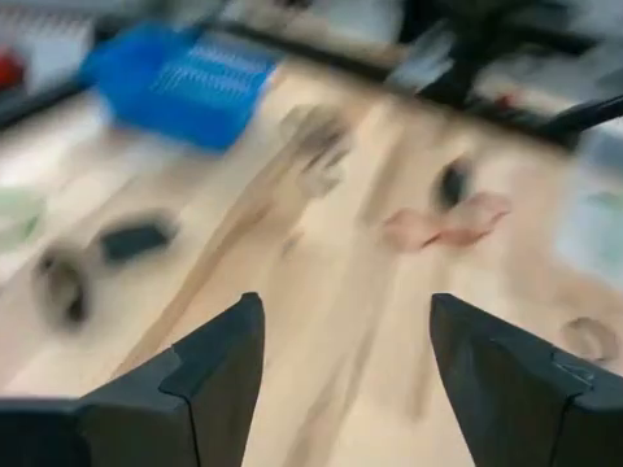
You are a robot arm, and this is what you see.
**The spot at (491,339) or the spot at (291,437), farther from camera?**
The spot at (291,437)

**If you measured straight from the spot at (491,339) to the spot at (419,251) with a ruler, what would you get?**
0.285 metres

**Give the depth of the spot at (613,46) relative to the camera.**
0.776 metres

